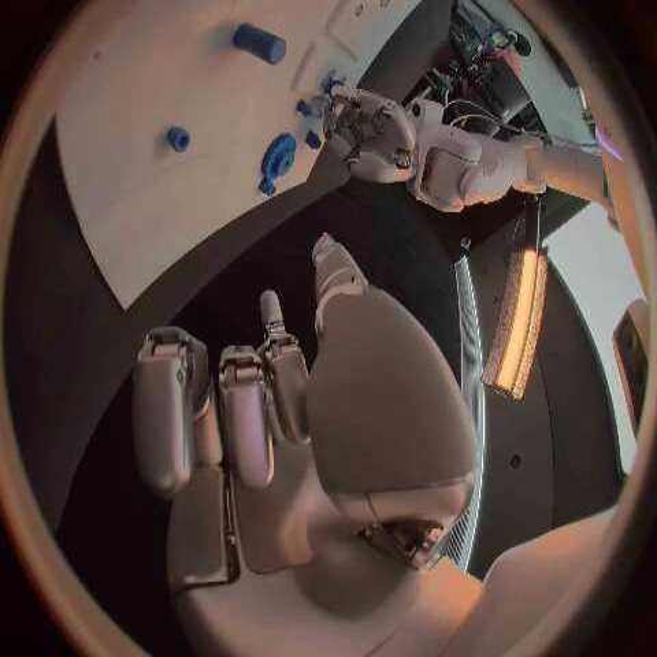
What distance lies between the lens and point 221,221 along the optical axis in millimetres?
217

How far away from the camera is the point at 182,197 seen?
132 mm

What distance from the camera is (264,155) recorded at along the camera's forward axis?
197 millimetres

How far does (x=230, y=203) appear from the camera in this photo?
0.210m

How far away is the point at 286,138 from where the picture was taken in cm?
19.5

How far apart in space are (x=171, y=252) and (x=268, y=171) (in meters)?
0.154

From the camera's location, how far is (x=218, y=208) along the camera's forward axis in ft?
0.637

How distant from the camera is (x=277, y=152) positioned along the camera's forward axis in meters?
0.198

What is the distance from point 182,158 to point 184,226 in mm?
80

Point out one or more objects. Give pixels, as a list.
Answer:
- board (152, 152)

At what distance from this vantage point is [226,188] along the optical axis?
182 millimetres

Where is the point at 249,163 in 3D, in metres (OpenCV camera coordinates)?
(-0.093, -0.165, 0.185)

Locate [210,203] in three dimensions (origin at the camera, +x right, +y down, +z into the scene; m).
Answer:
(-0.134, -0.118, 0.174)

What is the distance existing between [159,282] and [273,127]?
0.209 metres
